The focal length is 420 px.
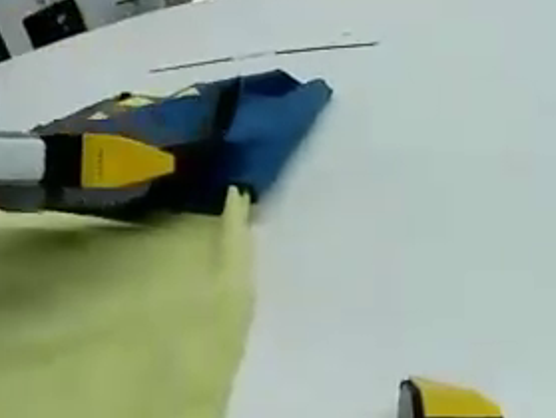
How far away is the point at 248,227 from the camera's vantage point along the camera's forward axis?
0.704ft

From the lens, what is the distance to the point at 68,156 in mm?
181

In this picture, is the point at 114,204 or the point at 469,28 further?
the point at 469,28

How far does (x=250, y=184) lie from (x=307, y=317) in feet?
0.286

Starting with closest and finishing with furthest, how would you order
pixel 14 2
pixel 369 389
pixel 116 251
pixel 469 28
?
pixel 369 389 < pixel 116 251 < pixel 469 28 < pixel 14 2

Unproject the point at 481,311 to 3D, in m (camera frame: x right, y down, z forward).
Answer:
(0.076, 0.037, 0.139)

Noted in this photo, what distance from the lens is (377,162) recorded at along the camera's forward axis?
243mm

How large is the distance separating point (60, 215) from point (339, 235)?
0.178 meters

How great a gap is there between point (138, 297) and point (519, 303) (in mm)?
159

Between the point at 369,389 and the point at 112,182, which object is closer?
the point at 369,389

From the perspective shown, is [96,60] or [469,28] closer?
[469,28]

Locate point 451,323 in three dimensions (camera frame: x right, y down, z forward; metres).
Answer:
(0.064, 0.040, 0.139)

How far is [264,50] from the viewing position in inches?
18.62

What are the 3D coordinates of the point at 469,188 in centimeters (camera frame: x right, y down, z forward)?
(9.9, -0.9, 19.9)

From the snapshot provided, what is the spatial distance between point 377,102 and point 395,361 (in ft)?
0.721

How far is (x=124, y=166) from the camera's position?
0.650ft

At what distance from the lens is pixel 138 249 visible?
8.11 inches

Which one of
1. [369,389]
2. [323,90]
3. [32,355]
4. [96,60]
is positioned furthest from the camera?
[96,60]

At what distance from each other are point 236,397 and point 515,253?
12.2 centimetres

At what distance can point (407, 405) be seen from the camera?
0.099m

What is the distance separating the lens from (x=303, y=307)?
16.5cm

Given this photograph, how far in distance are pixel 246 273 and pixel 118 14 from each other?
302.8 cm

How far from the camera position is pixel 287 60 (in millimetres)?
425
